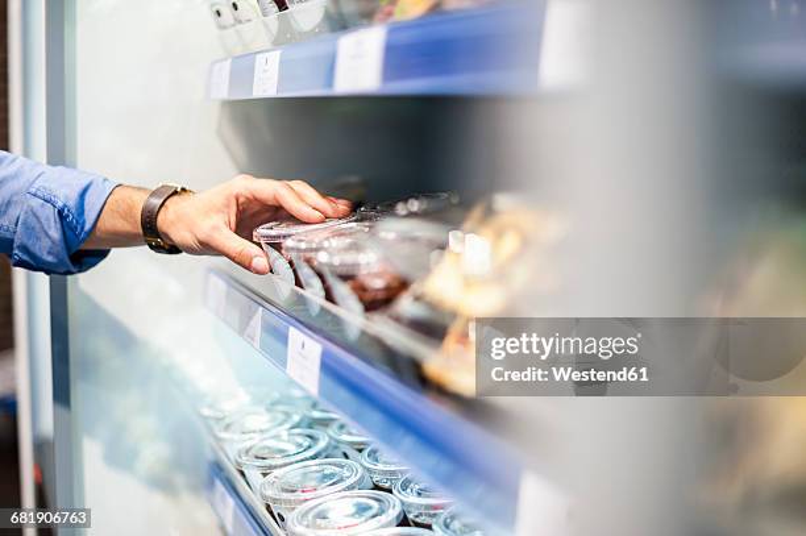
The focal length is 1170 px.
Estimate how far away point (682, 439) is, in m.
0.714
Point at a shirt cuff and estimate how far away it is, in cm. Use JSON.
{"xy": [61, 221], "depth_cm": 118.4}
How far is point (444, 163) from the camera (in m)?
1.414
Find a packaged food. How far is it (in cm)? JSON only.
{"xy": [281, 235], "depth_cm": 104.8}
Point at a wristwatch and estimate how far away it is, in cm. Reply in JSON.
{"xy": [153, 214], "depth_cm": 116.0}
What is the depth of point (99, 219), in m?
1.197
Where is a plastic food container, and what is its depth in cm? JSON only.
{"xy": [310, 483], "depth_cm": 112.7}
